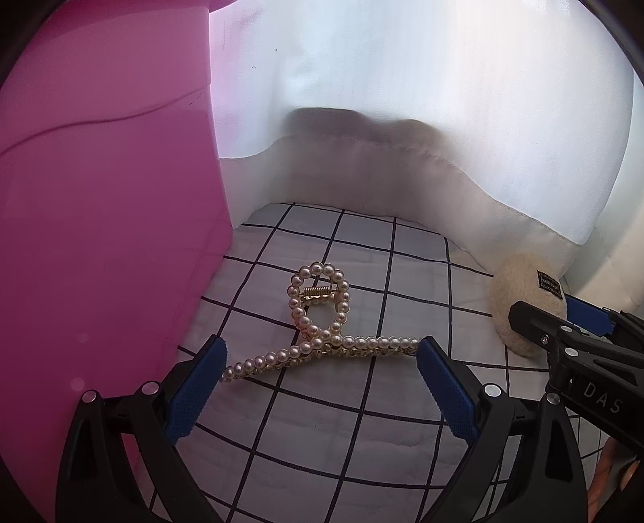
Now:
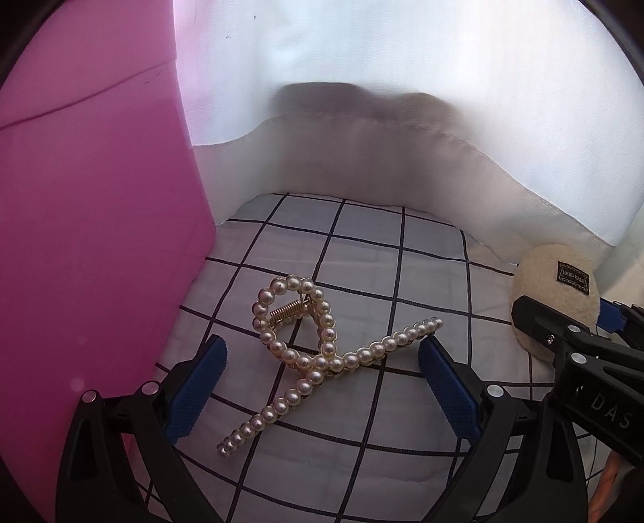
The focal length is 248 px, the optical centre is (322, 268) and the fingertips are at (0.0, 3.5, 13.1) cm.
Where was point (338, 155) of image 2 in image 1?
[339, 171]
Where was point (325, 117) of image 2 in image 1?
[329, 138]
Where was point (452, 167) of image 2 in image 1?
[437, 183]
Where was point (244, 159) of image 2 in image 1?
[260, 172]
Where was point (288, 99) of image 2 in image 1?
[298, 121]
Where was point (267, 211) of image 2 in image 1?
[277, 218]
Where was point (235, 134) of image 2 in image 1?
[255, 150]
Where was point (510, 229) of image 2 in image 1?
[487, 236]
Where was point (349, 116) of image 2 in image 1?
[351, 138]
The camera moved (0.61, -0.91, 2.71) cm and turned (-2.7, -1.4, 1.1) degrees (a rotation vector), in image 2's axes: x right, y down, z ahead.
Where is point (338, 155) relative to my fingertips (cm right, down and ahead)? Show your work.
In image 1: (339, 171)
Lens distortion: small
With the camera's turn undone = (339, 171) rotated by (2.7, 1.4, -1.1) degrees = (343, 157)
Shift in x = 343 - 338 = 5 px, too small to triangulate
Estimated depth ≈ 16.2 cm
Right of the camera ≈ 1.1 cm
Down from the camera ≈ -8.0 cm
From the fingertips = (right, down, depth) - fingertips = (1.1, -8.0, 16.2) - (0.0, 3.5, 13.1) = (1.1, -11.5, 3.1) cm
Between the fingers? no
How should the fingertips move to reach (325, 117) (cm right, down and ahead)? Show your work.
In image 1: (329, 138)
Lens distortion: too large to triangulate
Estimated depth ≈ 14.4 cm
Right of the camera ≈ 0.1 cm
Down from the camera ≈ -10.1 cm
From the fingertips = (right, down, depth) - fingertips = (0.1, -10.1, 14.4) - (0.0, 3.5, 13.1) = (0.1, -13.6, 1.3) cm
Between the fingers? no
